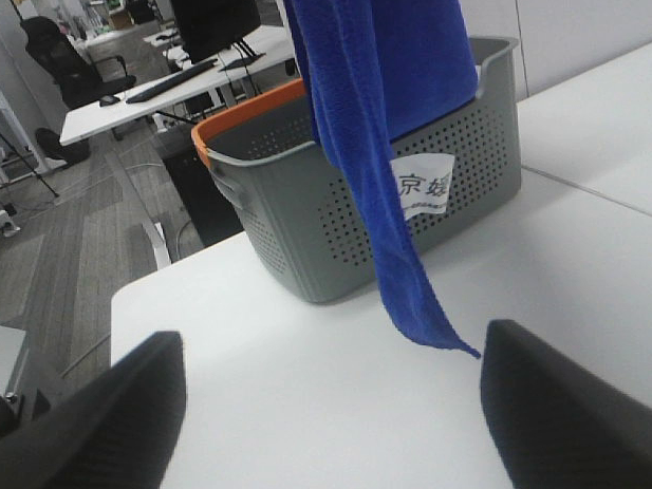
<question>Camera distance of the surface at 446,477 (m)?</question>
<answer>That's 0.398 m.</answer>
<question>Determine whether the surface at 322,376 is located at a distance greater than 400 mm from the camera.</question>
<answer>yes</answer>
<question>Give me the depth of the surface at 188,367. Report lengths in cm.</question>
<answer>59.9 cm or so.</answer>
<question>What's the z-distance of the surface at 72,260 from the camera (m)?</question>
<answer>2.648 m.</answer>
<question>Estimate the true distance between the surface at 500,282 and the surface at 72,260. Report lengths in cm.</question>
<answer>Around 253.5 cm.</answer>
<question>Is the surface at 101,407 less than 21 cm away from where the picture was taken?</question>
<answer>yes</answer>
